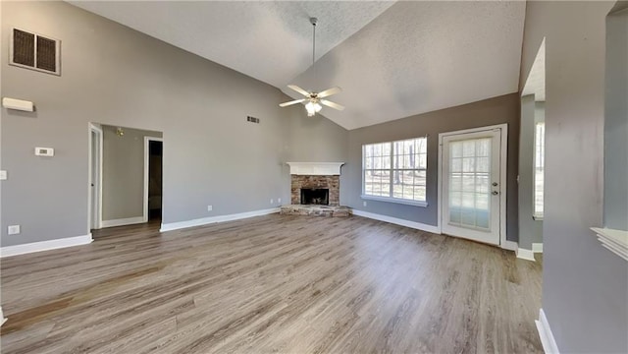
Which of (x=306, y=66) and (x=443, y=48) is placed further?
(x=306, y=66)

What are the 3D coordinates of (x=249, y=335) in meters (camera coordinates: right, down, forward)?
(-0.49, 1.22, 1.58)

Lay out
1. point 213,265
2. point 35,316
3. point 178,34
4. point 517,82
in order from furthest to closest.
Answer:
point 178,34, point 517,82, point 213,265, point 35,316

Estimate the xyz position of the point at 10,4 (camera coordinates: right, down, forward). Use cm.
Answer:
(-418, -237, 284)

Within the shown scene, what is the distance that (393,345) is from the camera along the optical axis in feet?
4.90

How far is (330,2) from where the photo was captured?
2869 mm

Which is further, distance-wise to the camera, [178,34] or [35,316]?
[178,34]

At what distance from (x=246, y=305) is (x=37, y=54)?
4.68 metres

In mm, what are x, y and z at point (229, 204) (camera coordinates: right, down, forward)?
(-2155, 685, 5238)

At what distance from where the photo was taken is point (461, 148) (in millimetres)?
4000

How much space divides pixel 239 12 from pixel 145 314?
402cm

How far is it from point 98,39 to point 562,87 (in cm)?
598

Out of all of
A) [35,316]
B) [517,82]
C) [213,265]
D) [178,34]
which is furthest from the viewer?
[178,34]

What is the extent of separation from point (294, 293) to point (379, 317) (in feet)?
2.73

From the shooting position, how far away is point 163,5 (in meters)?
3.24

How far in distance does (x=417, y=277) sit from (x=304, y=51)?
4.21 meters

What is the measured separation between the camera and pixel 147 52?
13.1 feet

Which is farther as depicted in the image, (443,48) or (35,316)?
(443,48)

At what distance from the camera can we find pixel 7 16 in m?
2.82

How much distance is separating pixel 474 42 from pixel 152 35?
5532 mm

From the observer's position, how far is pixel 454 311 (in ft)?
6.12

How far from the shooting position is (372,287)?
223cm

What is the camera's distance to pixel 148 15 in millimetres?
3459
